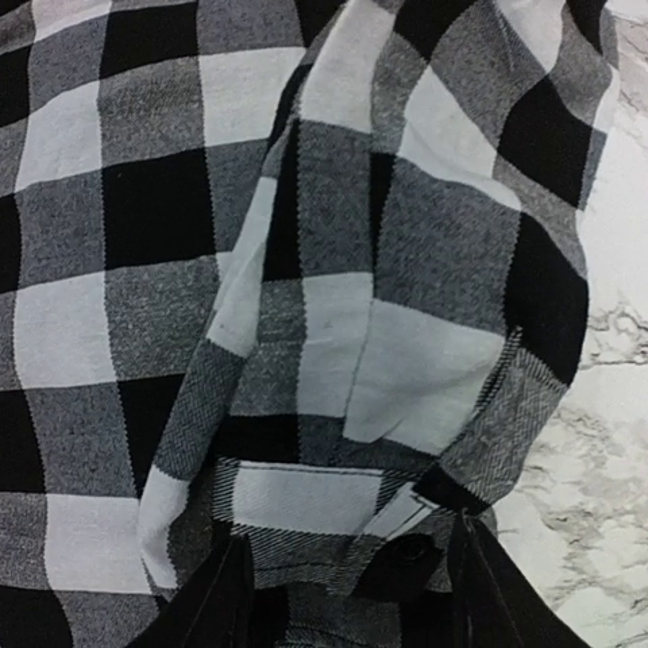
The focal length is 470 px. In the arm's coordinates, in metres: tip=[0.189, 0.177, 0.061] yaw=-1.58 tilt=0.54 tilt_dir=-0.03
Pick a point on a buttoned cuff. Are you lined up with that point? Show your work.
Buttoned cuff: at (359, 520)
Where the gripper would land: (337, 513)
Error right in the picture ≈ 0.006 m
Error up in the picture ≈ -0.002 m
Picture right, in the arm's axes = (cos(yaw), sin(yaw)) = (cos(-1.58), sin(-1.58)) = (-0.009, -1.000)
Picture up, in the arm's axes = (-sin(yaw), cos(yaw)) = (1.000, -0.009)
Move = error right × picture right + error up × picture up = 0.006 × (-0.009, -1.000) + (-0.002) × (1.000, -0.009) = (-0.002, -0.006) m
New position = tip + move = (0.189, 0.177) + (-0.002, -0.006) = (0.187, 0.171) m
Length of the move = √((-0.002)² + (-0.006)²) = 0.006 m
Lined up (within 0.02 m)? 0.006 < 0.02, so yes
